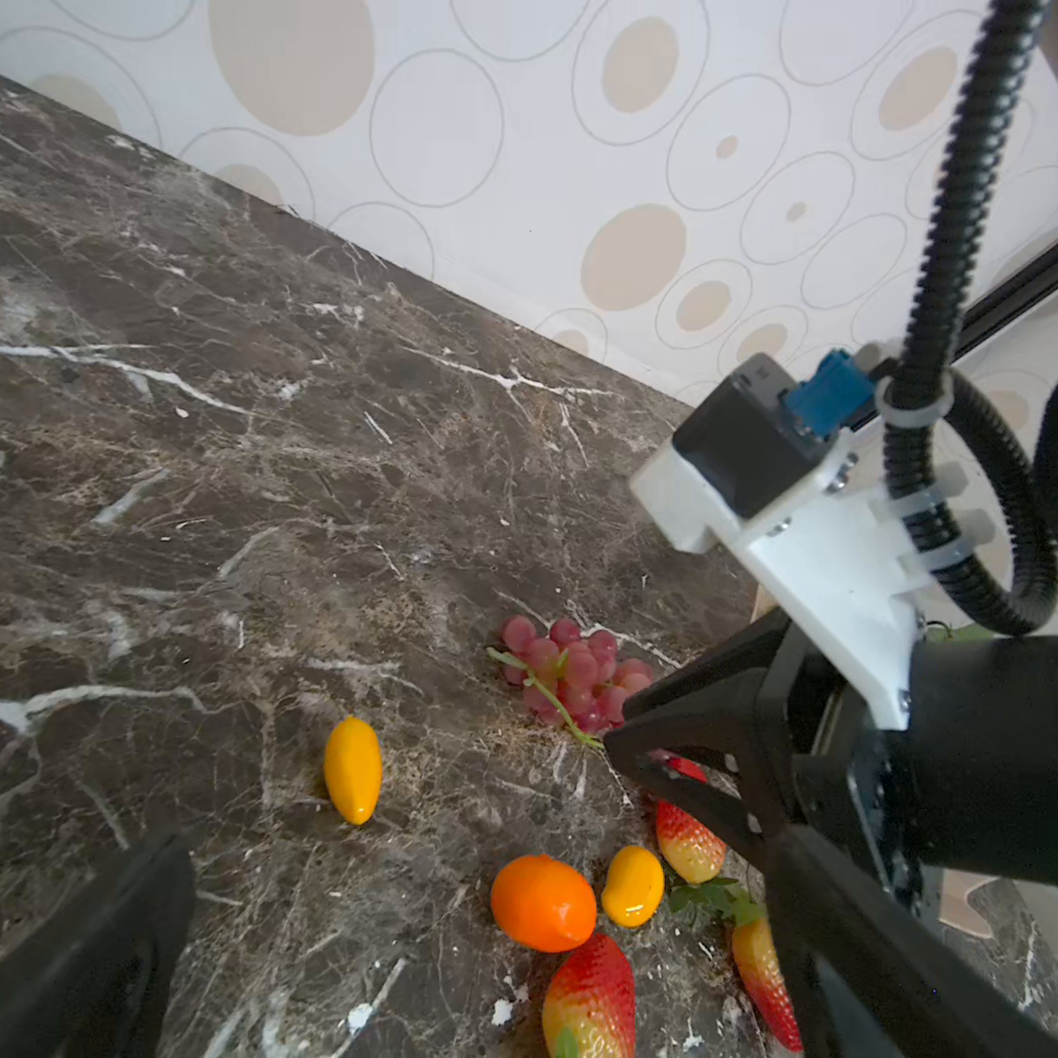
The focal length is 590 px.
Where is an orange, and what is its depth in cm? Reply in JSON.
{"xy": [539, 894], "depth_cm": 24.4}
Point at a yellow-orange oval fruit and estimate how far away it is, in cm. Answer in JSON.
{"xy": [351, 751], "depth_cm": 24.2}
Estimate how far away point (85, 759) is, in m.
0.21
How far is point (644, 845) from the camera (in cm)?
33.4
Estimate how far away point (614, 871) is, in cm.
29.9
